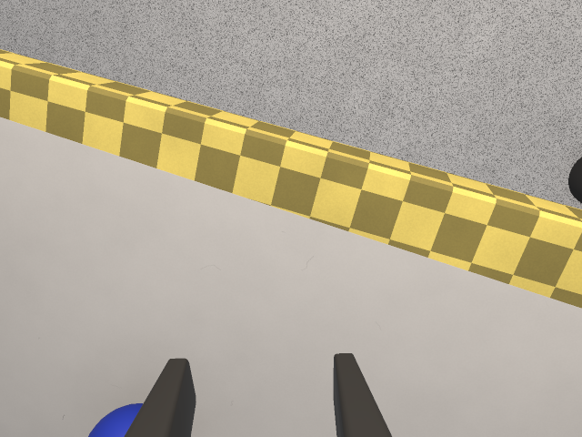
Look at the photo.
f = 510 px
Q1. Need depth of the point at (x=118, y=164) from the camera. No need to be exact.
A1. 9 inches, roughly.

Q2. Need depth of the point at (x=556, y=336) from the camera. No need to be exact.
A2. 9 inches, roughly.

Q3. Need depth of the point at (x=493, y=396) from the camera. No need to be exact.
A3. 10 inches, roughly.

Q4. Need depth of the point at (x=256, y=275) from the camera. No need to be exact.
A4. 10 inches, roughly.

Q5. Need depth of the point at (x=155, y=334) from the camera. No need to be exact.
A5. 10 inches, roughly.

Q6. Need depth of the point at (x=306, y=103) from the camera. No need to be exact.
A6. 32 inches, roughly.

